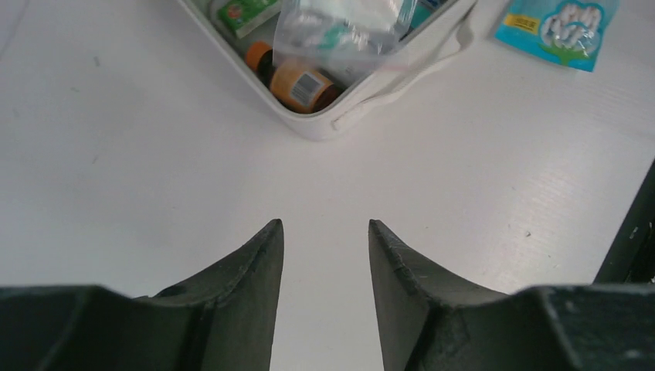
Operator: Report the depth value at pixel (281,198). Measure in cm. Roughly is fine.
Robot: 35 cm
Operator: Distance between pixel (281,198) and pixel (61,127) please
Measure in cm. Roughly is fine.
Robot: 28 cm
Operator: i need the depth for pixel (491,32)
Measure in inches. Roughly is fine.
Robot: 13 in
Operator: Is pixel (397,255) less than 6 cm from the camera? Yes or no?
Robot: no
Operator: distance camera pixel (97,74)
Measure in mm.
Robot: 387 mm
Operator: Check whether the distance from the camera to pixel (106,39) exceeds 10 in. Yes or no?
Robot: yes
